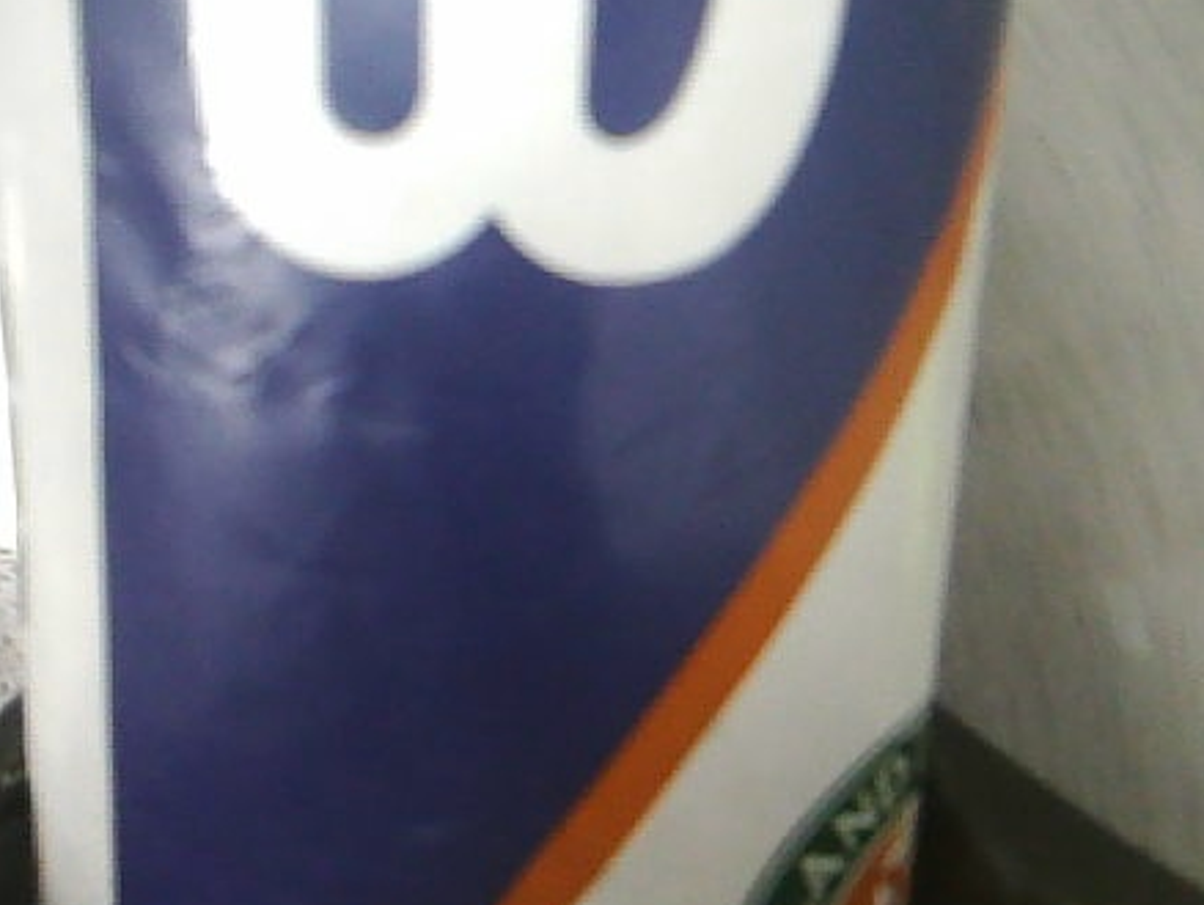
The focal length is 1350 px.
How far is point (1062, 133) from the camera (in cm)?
23.8
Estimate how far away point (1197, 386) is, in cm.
23.1
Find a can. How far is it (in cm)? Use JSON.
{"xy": [485, 141], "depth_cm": 6.2}
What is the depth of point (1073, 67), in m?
0.240
